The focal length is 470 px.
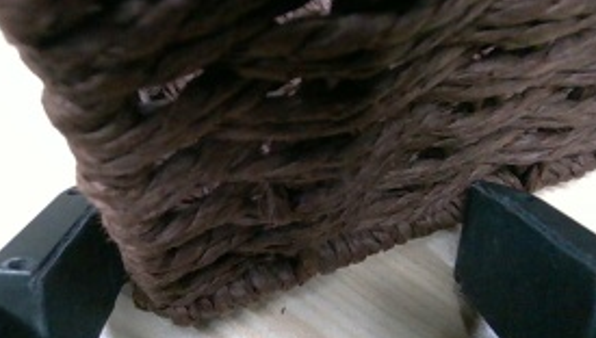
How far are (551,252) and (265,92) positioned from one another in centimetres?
5.0

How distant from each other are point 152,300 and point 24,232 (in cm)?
2.3

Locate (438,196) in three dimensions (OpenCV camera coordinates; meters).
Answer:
(0.025, 0.005, 0.087)

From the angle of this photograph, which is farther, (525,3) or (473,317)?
(473,317)

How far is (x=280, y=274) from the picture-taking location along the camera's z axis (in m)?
0.081

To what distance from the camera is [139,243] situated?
5.8 centimetres

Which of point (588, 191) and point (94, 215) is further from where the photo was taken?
point (588, 191)

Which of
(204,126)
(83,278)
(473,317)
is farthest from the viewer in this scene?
(473,317)

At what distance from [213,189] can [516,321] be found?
0.054m

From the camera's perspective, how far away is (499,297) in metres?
0.083

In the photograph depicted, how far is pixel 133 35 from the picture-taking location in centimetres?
3.6

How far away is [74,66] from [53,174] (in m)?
0.084

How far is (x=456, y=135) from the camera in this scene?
0.233 feet

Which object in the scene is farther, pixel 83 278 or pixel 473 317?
pixel 473 317

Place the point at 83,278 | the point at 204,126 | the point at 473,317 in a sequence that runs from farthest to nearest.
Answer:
the point at 473,317
the point at 83,278
the point at 204,126

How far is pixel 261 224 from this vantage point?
70 mm

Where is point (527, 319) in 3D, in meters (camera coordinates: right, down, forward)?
(0.035, 0.023, 0.076)

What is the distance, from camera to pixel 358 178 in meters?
0.067

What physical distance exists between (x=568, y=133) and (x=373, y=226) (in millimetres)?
38

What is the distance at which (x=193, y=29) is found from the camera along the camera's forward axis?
0.128 feet

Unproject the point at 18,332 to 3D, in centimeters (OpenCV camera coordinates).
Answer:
(-3.7, 2.1, 5.8)

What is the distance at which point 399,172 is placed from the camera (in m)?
0.073
